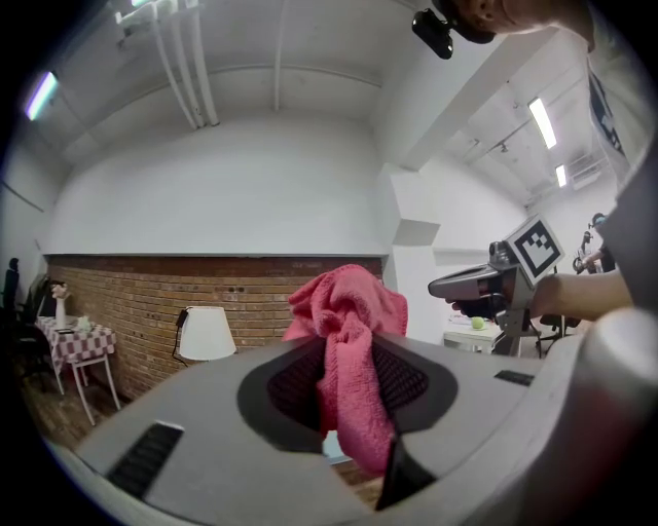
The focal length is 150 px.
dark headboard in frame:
No.
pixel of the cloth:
(352,338)
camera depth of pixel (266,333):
36 inches.
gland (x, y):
Not in this picture.
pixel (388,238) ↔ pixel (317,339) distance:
43 inches.
